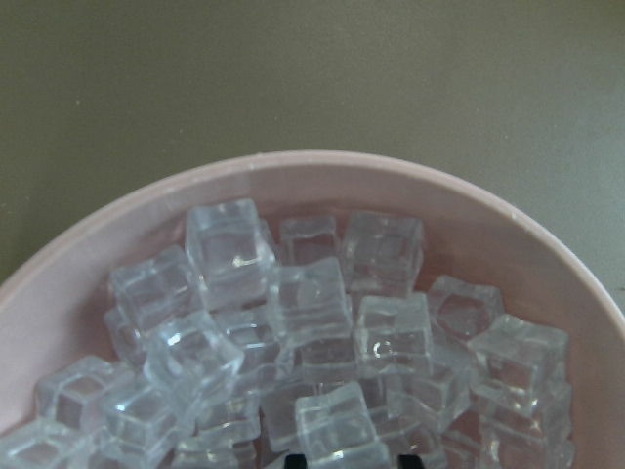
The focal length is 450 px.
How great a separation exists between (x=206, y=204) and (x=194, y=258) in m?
0.02

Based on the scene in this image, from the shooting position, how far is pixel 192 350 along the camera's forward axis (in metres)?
0.14

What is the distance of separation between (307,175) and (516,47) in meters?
0.17

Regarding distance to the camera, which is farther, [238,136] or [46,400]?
[238,136]

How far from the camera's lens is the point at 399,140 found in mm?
219

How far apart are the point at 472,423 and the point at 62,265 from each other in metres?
0.14

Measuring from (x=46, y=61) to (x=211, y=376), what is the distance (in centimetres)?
15.8

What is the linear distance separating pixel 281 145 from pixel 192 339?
0.10 meters

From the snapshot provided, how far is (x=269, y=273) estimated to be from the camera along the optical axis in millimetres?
140

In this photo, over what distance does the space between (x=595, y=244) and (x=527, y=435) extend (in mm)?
127

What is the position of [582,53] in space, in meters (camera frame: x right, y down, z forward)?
(0.139, -0.093, 0.233)

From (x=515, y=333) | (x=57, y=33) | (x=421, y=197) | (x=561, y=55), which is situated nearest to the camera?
(x=421, y=197)

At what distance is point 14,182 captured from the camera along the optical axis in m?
0.19

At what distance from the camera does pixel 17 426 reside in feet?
0.43

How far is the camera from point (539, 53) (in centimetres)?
23.0

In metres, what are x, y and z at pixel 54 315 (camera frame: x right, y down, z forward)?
(-0.073, 0.023, 0.128)

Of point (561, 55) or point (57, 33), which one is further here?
point (561, 55)

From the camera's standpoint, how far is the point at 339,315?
5.53 inches

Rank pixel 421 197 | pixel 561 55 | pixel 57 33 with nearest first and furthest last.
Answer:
pixel 421 197
pixel 57 33
pixel 561 55

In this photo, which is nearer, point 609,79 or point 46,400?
point 46,400

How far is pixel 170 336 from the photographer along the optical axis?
13.8 centimetres

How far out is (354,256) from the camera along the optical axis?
0.15 meters

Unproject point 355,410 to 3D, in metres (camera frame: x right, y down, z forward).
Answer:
(0.014, 0.061, 0.154)
